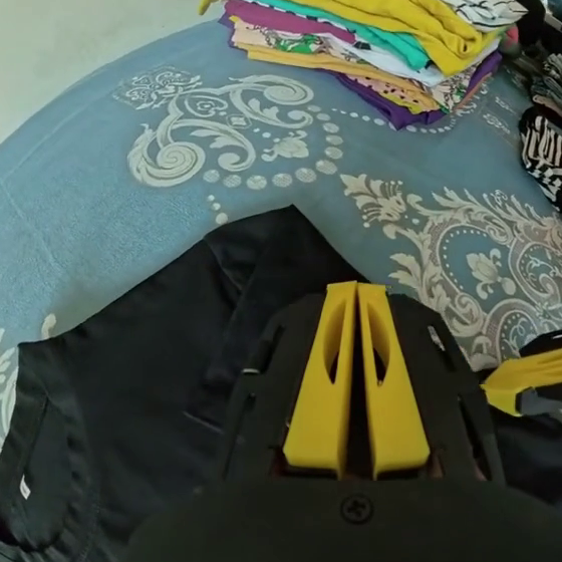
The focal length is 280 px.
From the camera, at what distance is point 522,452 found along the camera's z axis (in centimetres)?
16.3

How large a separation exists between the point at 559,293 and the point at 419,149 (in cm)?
27.4

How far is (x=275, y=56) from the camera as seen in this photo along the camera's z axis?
15.14 inches

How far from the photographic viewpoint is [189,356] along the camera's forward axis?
0.212 meters

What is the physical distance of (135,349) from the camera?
21.4 centimetres

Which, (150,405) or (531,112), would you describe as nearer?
(150,405)

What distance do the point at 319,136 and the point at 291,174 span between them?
0.254ft

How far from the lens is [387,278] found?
0.242 m

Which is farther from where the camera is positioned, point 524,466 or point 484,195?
point 484,195

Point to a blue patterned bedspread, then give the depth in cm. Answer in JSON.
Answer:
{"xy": [434, 158], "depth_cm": 32.1}

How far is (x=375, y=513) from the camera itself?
4.1 cm

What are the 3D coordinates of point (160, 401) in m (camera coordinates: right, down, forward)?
(-0.097, 0.088, 0.199)

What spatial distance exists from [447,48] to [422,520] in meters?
0.360

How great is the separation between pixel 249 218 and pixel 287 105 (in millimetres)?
213

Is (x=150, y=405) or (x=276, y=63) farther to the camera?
(x=276, y=63)

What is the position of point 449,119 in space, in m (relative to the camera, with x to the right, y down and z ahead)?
(0.263, -0.280, 0.370)

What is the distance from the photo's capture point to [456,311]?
0.750ft

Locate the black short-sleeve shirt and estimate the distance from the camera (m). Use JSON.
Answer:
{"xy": [132, 368], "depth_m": 0.208}

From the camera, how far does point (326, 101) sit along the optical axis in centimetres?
36.2
